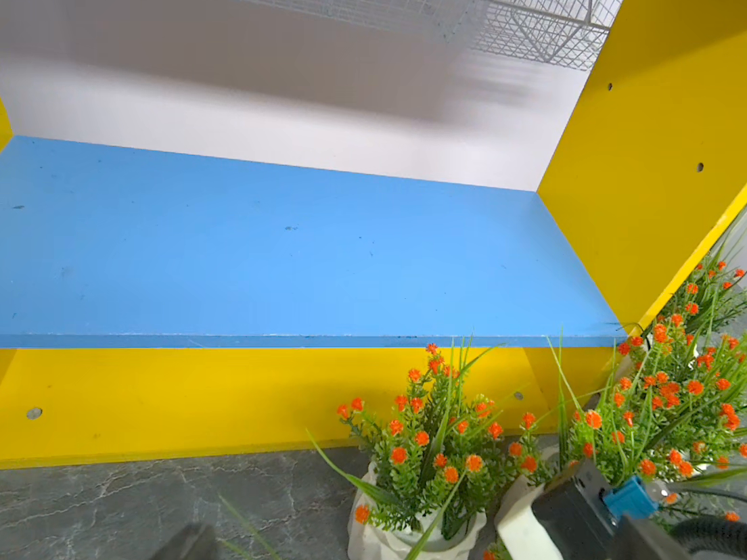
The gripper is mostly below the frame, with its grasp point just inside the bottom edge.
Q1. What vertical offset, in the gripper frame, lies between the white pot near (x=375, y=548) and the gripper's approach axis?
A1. I'd say 19 cm down.

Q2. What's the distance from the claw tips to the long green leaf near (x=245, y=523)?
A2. The gap is 30 cm.

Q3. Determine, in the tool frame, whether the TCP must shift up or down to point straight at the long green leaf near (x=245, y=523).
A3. The gripper should go down.

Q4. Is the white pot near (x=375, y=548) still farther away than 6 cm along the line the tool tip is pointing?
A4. Yes.

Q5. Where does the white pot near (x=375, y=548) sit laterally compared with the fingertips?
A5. 2 cm left, approximately.

